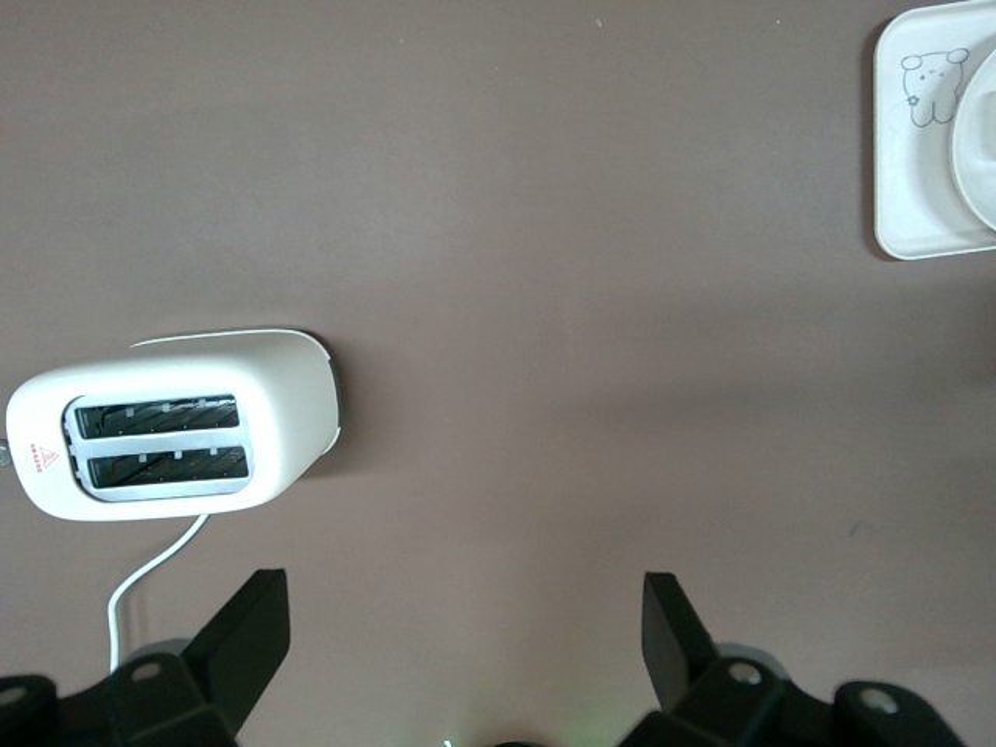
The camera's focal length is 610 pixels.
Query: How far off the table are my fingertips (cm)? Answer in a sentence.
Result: To bring its tips level with the table, the hand must descend 45.8 cm.
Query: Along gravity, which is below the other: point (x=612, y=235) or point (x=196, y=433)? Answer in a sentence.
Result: Of point (x=612, y=235) and point (x=196, y=433), point (x=612, y=235) is lower.
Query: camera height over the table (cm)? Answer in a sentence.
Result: The camera is 60.6 cm above the table.
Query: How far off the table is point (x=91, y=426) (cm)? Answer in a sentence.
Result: Relative to the table, the height of point (x=91, y=426) is 14.7 cm.
